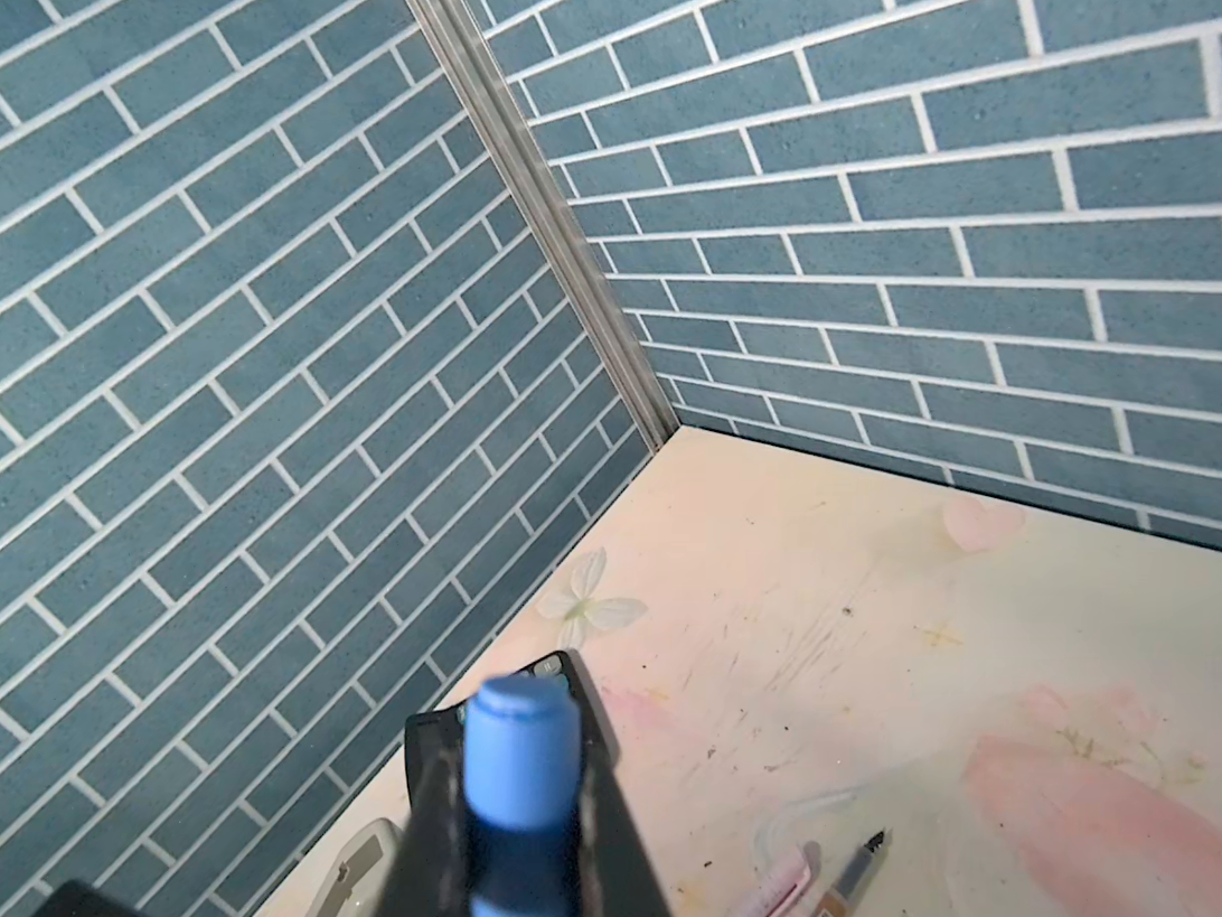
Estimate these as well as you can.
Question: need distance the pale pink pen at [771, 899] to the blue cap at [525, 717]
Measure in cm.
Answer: Just about 44.4 cm.

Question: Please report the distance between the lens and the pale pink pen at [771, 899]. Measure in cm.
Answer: The depth is 42.1 cm.

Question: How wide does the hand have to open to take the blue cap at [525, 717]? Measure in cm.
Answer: Around 1.3 cm, I'd say.

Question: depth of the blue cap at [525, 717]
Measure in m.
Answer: That's 0.080 m.

